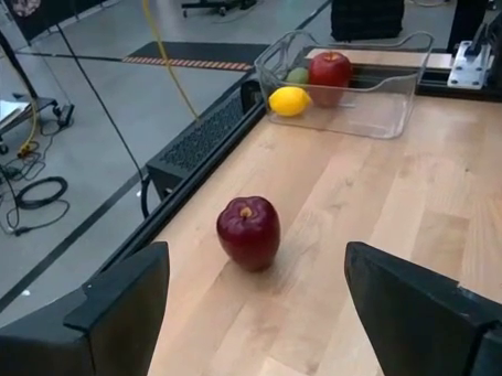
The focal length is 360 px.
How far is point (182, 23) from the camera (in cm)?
420.4
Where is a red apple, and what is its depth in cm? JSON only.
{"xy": [248, 229], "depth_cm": 36.7}
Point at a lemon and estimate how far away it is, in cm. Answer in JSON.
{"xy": [290, 99], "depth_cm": 60.2}
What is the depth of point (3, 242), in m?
1.874
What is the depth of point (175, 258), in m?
0.455
